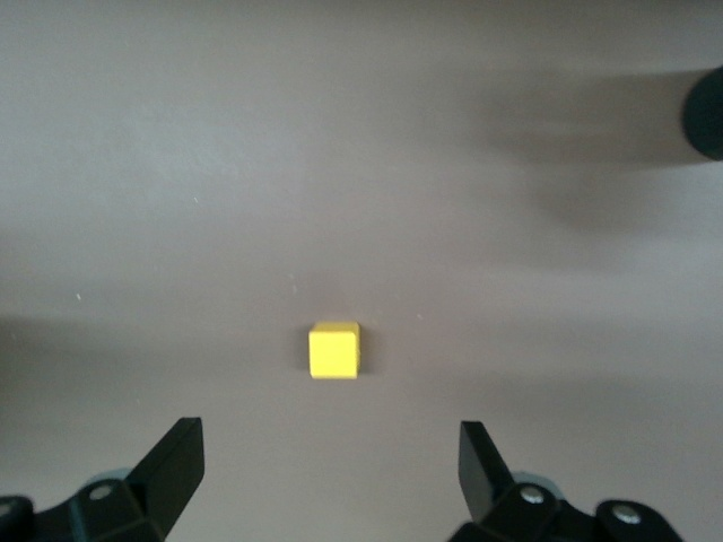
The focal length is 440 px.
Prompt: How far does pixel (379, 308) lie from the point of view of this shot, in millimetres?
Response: 507 millimetres

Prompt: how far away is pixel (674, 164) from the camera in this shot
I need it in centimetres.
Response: 46.7 centimetres

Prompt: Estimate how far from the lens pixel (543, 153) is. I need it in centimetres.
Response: 47.4 centimetres

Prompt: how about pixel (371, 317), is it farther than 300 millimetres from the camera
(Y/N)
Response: Y

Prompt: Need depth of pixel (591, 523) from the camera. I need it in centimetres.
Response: 10.0 centimetres

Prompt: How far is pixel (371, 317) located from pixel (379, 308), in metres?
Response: 0.014 metres

